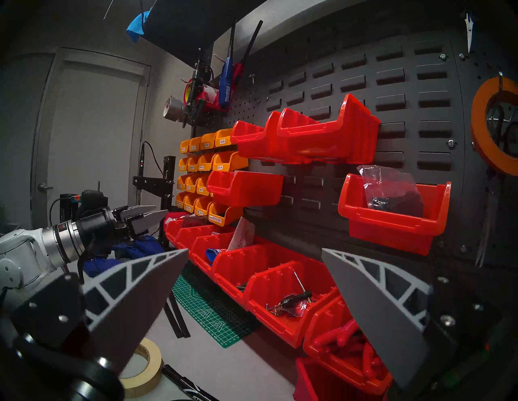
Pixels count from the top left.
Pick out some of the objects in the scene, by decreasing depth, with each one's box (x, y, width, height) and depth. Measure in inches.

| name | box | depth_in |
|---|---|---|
| yellow plastic bin | [175, 192, 13, 16] | 32.3 |
| yellow plastic bin | [180, 139, 10, 14] | 32.1 |
| yellow plastic bin | [187, 156, 13, 16] | 29.4 |
| yellow plastic bin | [189, 137, 13, 15] | 28.8 |
| yellow plastic bin | [194, 196, 19, 20] | 27.3 |
| yellow plastic bin | [200, 132, 16, 18] | 24.9 |
| yellow plastic bin | [208, 202, 35, 25] | 24.7 |
| blue cloth | [126, 8, 25, 35] | 24.7 |
| yellow plastic bin | [214, 128, 19, 19] | 22.2 |
| yellow plastic bin | [212, 151, 36, 20] | 21.0 |
| green cutting mat | [173, 261, 87, 87] | 15.6 |
| red plastic bin | [207, 171, 77, 36] | 15.4 |
| red plastic bin | [244, 255, 95, 93] | 12.3 |
| red plastic bin | [277, 94, 104, 70] | 9.8 |
| clear plastic bag | [357, 165, 67, 52] | 8.6 |
| red plastic bin | [303, 296, 89, 99] | 6.9 |
| red plastic bin | [338, 174, 113, 81] | 6.6 |

